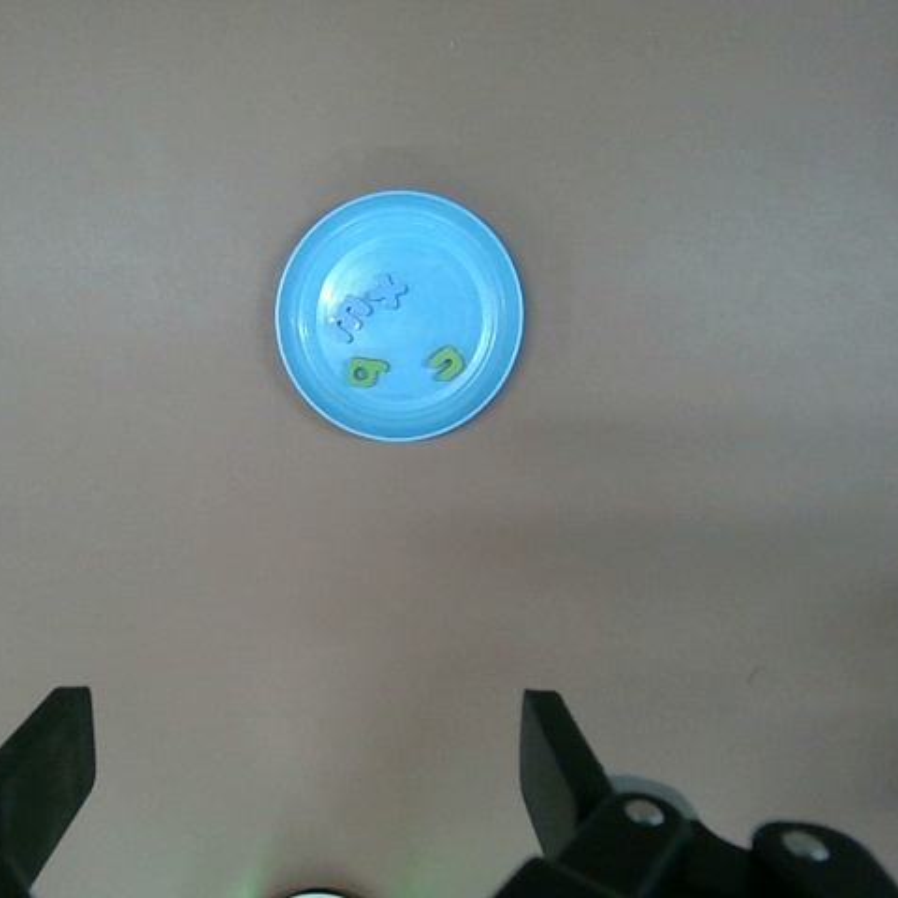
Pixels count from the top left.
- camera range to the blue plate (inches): 23.7
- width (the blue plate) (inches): 7.8
